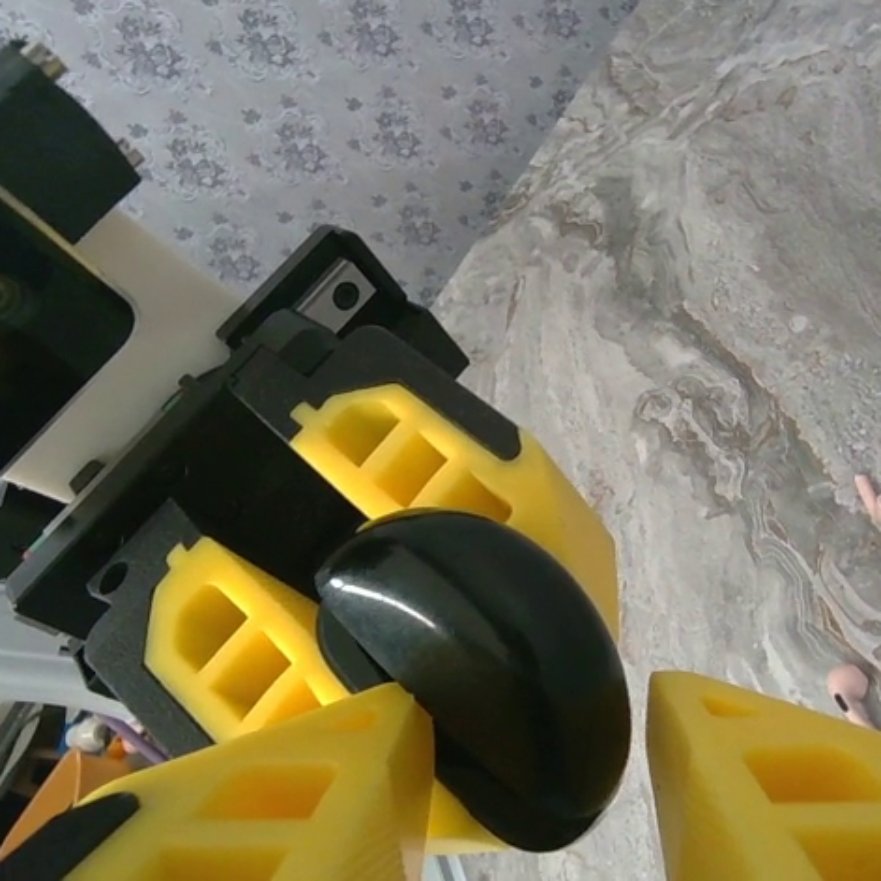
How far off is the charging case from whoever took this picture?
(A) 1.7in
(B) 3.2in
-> B
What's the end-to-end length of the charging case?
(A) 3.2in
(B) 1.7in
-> B
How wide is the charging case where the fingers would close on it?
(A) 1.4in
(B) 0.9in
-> B
